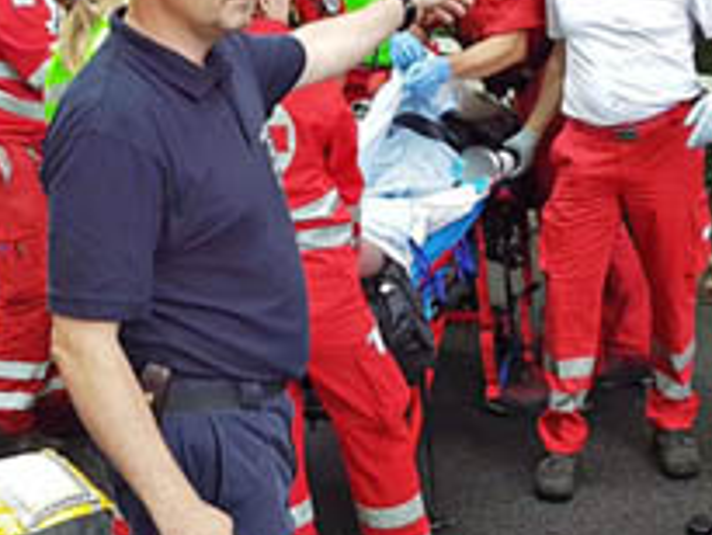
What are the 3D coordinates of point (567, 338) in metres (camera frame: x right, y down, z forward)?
(0.67, 0.22, 4.62)

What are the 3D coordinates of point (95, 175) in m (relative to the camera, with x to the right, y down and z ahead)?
(-0.42, -0.15, 2.35)

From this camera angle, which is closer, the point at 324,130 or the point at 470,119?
the point at 324,130

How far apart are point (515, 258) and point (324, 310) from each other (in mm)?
1915

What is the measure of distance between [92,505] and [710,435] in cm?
207

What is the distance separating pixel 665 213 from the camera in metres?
4.58

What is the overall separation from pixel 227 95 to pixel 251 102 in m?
0.09

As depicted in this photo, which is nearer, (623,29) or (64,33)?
(64,33)

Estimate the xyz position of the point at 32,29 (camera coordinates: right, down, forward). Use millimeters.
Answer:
(-1113, -820, 4982)

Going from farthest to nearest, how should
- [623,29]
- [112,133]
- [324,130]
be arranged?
[623,29]
[324,130]
[112,133]

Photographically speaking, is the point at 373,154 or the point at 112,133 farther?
the point at 373,154

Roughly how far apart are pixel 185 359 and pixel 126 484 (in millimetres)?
235

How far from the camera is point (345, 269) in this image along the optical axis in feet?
12.3

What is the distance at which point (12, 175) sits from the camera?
16.4 feet

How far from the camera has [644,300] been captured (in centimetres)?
509

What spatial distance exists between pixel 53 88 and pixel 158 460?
1.71 meters

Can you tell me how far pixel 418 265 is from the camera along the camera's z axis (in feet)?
14.2

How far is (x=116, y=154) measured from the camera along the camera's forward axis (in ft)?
7.72

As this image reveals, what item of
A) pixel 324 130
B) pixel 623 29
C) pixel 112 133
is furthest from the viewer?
pixel 623 29

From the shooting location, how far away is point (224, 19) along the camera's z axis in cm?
248

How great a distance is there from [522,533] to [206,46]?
2.26 meters

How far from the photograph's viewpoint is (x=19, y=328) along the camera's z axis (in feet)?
16.2

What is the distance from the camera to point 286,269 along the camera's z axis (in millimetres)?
2603
